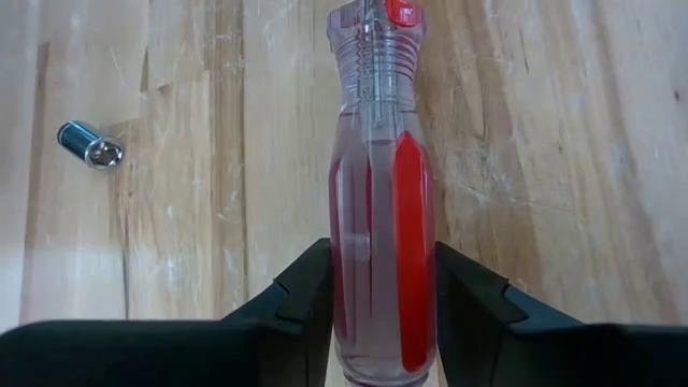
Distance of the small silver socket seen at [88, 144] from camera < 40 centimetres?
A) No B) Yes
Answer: B
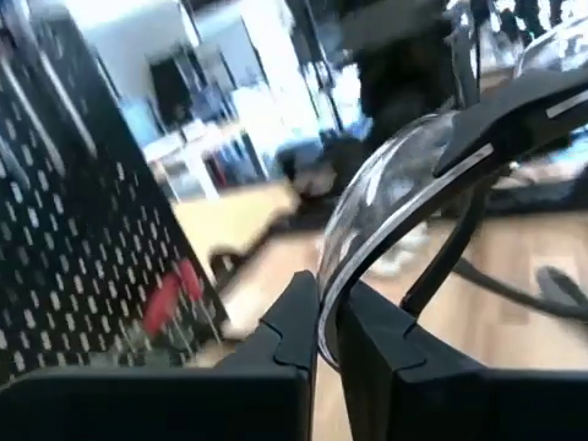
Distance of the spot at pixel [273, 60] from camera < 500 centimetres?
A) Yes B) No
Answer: A
